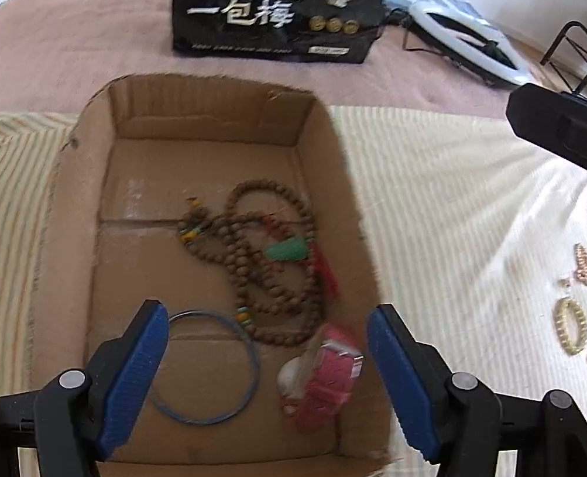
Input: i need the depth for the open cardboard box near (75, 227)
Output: The camera sees the open cardboard box near (75, 227) at a depth of 192 mm.
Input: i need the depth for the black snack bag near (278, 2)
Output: The camera sees the black snack bag near (278, 2) at a depth of 322 mm.
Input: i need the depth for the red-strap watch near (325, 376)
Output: The camera sees the red-strap watch near (325, 376) at a depth of 161 mm.
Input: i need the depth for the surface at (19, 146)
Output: The camera sees the surface at (19, 146) at a depth of 238 mm.
